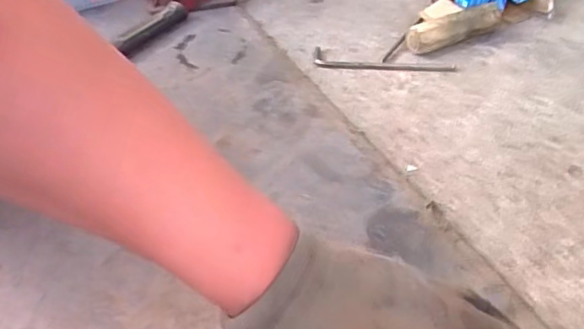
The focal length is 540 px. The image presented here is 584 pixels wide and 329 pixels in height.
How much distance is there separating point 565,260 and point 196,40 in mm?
613

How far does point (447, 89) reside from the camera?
756 millimetres

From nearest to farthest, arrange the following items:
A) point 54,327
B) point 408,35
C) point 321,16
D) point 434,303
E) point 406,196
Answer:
point 434,303 → point 54,327 → point 406,196 → point 408,35 → point 321,16

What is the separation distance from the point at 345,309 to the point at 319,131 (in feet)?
1.447

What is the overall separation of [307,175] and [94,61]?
0.414m

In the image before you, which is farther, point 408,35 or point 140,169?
point 408,35

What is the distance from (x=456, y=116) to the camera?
72.2 centimetres

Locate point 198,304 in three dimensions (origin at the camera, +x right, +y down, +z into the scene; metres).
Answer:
(-0.094, 0.141, 0.542)

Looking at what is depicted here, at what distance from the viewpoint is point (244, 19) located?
0.882 metres

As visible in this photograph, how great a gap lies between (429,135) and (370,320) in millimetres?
466

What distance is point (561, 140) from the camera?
2.249 ft

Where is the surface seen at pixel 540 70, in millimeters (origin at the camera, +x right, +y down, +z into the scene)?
(365, -138, 792)

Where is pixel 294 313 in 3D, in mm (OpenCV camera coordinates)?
(2, 76, 276)

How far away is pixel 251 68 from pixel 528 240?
44.3 centimetres

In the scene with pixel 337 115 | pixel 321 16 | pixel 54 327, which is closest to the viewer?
pixel 54 327

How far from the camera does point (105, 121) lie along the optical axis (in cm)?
25.3

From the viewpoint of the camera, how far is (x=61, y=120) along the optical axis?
245 mm

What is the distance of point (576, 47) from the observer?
814 millimetres

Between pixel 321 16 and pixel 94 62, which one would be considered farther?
pixel 321 16

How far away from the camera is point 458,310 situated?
29.8 cm

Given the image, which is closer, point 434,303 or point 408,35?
point 434,303

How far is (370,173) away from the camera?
64.8 centimetres

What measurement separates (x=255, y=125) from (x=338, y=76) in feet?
0.499
